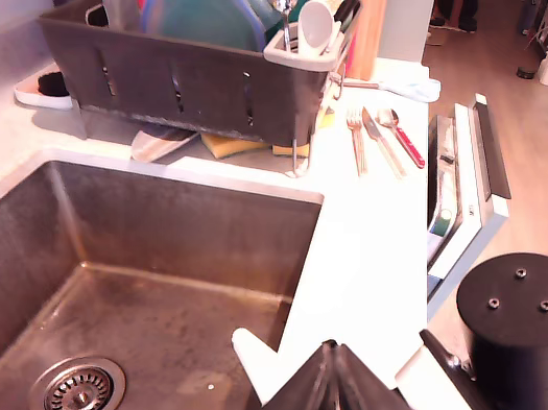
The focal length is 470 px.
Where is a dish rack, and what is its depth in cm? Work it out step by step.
Pixel: (183, 83)
Edges: (67, 86), (328, 88)
Size in pixels = √((328 - 67)² + (88 - 86)²) = 261 px
Real size ≈ 32.8 cm
Distance from the camera = focal length · real size / size in pixels = 470 · 32.8 / 261 = 59.1 cm
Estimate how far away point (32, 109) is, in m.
0.69
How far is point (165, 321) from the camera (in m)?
0.66
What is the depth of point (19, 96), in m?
0.69
